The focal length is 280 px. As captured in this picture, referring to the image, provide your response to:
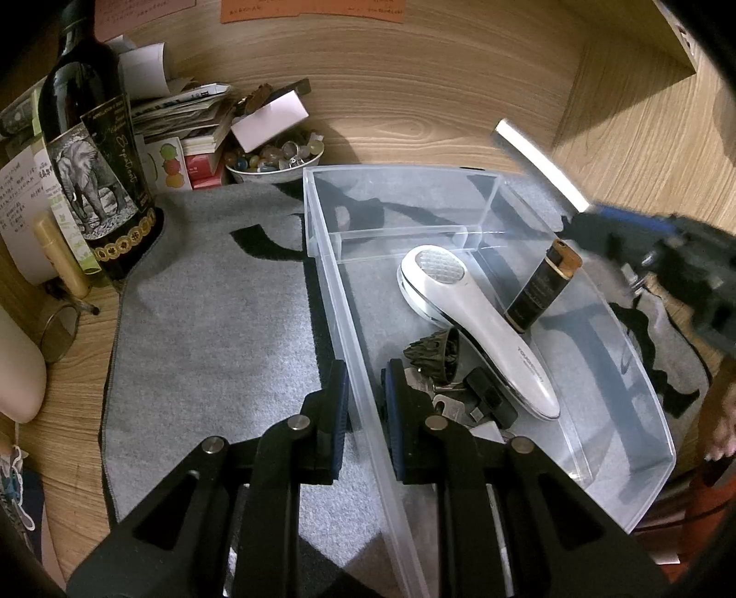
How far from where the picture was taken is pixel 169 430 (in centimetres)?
12.3

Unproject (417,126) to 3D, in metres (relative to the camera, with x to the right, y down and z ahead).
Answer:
(0.068, -0.232, 0.329)

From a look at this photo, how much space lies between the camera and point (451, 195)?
0.674ft

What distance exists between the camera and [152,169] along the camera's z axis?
0.179 meters

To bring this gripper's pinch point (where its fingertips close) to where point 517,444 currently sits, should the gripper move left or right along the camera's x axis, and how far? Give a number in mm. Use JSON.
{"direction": "right", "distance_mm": 42}

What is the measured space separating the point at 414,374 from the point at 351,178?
12.9 cm

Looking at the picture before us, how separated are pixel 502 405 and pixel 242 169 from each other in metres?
0.289

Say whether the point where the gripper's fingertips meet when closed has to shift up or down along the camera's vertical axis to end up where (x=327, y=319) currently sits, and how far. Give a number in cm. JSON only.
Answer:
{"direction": "up", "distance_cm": 2.2}

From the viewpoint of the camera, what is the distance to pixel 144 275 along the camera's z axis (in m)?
0.168

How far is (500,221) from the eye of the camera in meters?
0.213

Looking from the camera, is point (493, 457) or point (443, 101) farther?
point (443, 101)

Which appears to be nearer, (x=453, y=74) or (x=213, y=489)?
(x=213, y=489)

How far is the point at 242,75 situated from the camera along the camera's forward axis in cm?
21.9

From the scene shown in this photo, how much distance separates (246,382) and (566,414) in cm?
21.9

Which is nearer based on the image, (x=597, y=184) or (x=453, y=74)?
(x=453, y=74)

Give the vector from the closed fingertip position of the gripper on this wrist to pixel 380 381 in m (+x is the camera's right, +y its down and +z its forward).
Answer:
(0.008, 0.015, 0.032)

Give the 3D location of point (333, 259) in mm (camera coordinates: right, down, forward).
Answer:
(-15, -16, 119)

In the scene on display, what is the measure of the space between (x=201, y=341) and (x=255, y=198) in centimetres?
13.9

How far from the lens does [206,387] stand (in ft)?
0.473

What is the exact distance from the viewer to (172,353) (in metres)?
0.153

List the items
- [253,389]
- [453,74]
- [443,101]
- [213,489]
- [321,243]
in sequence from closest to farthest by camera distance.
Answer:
1. [213,489]
2. [321,243]
3. [253,389]
4. [453,74]
5. [443,101]

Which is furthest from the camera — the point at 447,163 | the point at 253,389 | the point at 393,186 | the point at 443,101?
the point at 447,163

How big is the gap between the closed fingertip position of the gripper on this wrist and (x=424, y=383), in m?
0.041

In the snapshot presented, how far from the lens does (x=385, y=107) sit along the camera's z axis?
0.300 meters

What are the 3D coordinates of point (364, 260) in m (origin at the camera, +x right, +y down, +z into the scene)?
(-0.002, -0.030, 0.223)

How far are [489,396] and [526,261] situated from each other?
10.8 centimetres

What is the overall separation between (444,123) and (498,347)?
0.328 metres
